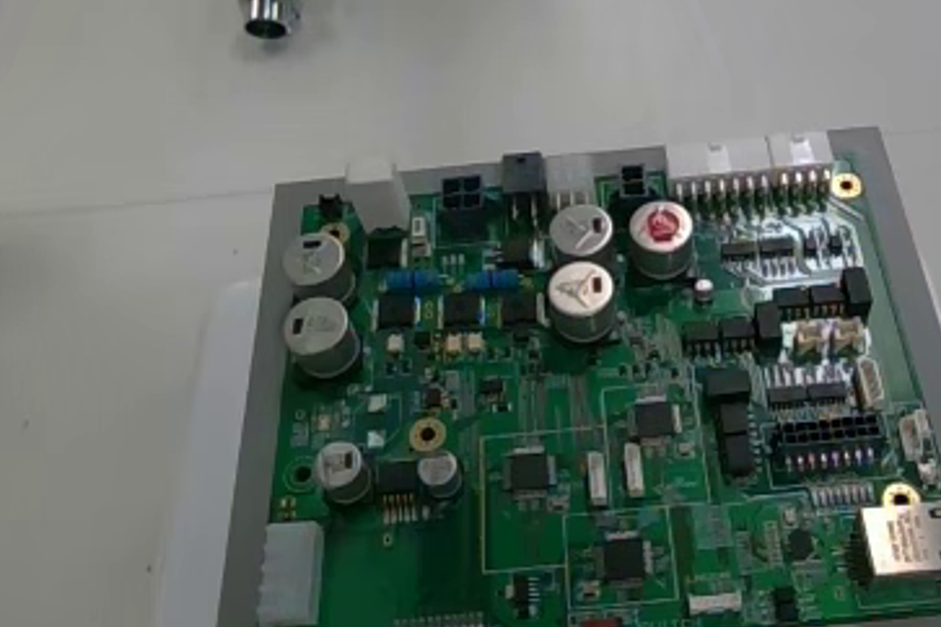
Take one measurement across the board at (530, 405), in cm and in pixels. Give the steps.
Real size ≈ 17.3 cm
Edge pixels: (277, 428), (912, 372)
Apparent size = √((912 − 277)² + (428 − 372)²) = 637 px
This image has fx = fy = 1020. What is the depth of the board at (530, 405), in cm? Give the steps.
Distance from the camera = focal length × real size ÷ apparent size = 1020 × 17.3 ÷ 637 = 27.7 cm
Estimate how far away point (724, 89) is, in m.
0.535
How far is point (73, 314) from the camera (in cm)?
47.2
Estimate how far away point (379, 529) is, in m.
0.259
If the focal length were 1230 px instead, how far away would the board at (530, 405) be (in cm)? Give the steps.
Distance from the camera = focal length × real size ÷ apparent size = 1230 × 17.3 ÷ 637 = 33.4 cm
